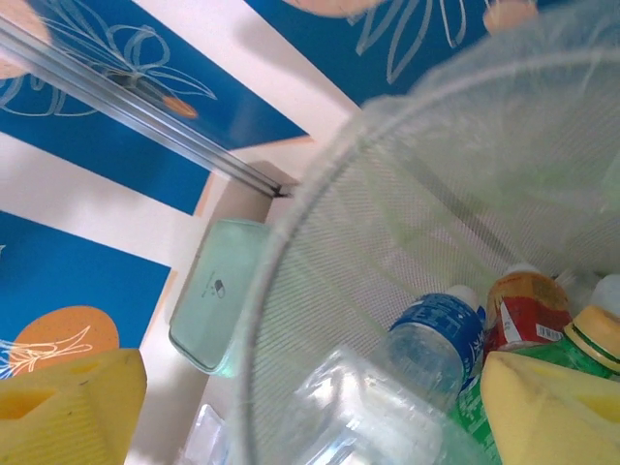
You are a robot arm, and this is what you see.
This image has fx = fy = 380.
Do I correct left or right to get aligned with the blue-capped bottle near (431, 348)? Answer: right
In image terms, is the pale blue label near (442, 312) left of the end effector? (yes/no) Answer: no
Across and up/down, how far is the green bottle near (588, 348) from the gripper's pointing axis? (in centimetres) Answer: right 13.7 cm, down 6.3 cm
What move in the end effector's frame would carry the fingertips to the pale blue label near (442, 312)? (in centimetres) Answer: right 9.4 cm, down 10.3 cm, forward 15.2 cm
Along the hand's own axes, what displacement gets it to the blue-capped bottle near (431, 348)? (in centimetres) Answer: right 8.2 cm, down 11.5 cm, forward 12.8 cm
